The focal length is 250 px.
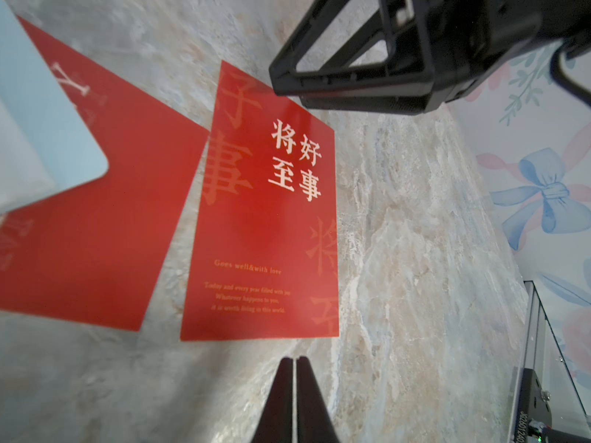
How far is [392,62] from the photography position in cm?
10.6

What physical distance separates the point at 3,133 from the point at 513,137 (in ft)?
1.96

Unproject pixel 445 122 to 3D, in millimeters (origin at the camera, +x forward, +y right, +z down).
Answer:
(383, 231, -143)

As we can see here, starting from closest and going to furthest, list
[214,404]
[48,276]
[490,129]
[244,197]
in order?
[48,276] < [214,404] < [244,197] < [490,129]

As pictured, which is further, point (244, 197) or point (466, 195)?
point (466, 195)

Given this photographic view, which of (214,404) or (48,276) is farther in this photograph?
(214,404)

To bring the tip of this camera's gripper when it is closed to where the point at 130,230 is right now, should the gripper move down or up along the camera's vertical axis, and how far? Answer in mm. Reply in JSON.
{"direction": "up", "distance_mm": 49}

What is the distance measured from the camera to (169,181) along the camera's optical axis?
113 millimetres

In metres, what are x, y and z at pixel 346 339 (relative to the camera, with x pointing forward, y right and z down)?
(0.155, 0.032, 0.070)

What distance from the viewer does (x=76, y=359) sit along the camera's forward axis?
8.1cm

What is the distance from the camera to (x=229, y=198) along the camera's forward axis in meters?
0.13

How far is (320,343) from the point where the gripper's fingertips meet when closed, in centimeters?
5.2

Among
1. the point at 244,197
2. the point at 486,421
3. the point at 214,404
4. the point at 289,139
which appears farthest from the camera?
the point at 486,421

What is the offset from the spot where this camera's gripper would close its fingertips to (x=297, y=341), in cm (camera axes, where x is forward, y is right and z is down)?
(3.9, 0.1, 0.9)

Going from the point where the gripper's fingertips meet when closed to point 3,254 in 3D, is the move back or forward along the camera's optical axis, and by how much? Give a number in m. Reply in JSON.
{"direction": "back", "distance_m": 0.017}

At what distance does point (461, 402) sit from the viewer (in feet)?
0.72

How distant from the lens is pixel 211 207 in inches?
4.79

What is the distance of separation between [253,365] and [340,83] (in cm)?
13.6

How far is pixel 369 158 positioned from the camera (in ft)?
0.73

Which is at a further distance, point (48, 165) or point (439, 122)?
point (439, 122)

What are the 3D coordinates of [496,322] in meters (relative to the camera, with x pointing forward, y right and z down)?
(0.318, 0.261, 0.122)

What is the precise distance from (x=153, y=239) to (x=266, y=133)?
8.8cm

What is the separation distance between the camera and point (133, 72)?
0.381 feet

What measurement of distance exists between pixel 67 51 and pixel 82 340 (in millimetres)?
106

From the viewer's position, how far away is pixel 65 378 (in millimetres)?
79

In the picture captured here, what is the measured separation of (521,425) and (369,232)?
296mm

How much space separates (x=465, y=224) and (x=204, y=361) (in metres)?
0.35
